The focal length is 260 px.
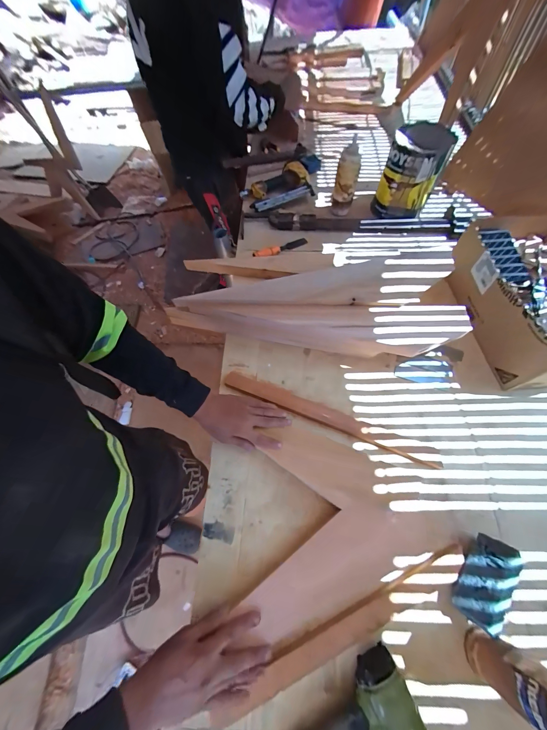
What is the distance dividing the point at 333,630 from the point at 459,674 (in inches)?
7.58

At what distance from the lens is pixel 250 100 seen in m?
0.752

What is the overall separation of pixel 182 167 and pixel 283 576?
4.270 ft

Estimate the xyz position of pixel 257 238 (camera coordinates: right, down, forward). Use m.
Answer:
(-0.050, -0.390, 0.804)

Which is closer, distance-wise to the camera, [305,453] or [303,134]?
[305,453]

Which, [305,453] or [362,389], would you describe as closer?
[305,453]

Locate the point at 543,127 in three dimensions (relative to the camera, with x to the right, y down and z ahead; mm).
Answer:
(727, -640, 702)

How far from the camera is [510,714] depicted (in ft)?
1.195

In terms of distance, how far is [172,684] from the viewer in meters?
0.336

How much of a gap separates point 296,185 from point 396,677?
3.887ft

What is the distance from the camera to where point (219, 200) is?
3.487 feet

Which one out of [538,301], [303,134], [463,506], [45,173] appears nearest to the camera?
[463,506]

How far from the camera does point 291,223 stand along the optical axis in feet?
2.659

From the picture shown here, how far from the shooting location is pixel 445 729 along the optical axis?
14.26 inches

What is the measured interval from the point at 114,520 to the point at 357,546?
1.213 ft

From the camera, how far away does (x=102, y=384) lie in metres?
0.382

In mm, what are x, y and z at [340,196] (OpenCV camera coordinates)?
(208, -520, 805)

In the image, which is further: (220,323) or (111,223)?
(111,223)

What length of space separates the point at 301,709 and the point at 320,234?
39.91 inches

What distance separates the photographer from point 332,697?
0.381 meters

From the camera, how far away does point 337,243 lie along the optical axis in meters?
0.796

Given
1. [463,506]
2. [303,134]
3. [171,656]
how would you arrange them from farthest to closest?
[303,134] → [463,506] → [171,656]

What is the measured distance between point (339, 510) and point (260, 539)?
15.2 cm
